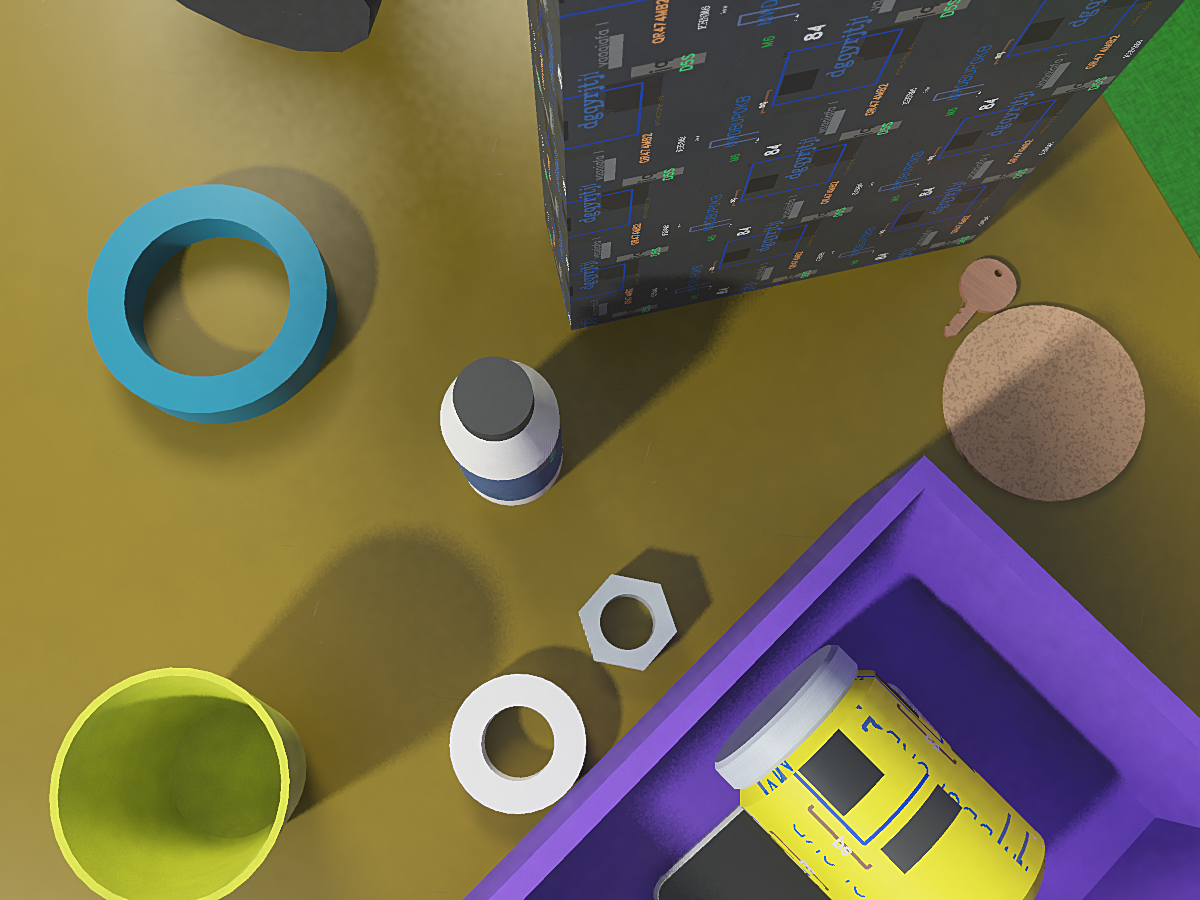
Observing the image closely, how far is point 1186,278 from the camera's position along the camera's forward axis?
59.5 centimetres

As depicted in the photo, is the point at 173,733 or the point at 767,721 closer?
the point at 767,721

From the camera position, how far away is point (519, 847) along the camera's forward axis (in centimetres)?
51.3

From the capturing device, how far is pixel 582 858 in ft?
1.768

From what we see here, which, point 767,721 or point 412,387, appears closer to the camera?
point 767,721

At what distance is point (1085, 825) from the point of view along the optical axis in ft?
1.785

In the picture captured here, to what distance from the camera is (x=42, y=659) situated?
555 millimetres

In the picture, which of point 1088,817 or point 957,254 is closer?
point 1088,817

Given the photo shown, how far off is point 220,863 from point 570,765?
0.489 feet

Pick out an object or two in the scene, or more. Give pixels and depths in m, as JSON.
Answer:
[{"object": "nut", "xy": [642, 594], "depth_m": 0.543}, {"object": "cup", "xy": [174, 787], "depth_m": 0.541}]

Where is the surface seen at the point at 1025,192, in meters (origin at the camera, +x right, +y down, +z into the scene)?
(0.210, -0.127, 0.603)

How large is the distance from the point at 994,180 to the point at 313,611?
354 millimetres

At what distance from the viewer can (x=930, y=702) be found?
553mm

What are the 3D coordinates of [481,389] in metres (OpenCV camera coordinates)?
(-0.044, -0.023, 0.455)

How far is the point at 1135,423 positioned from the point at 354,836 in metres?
0.407

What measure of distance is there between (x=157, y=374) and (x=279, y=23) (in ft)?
0.586

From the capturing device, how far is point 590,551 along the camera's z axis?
0.567 meters

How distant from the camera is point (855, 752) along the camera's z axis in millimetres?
472
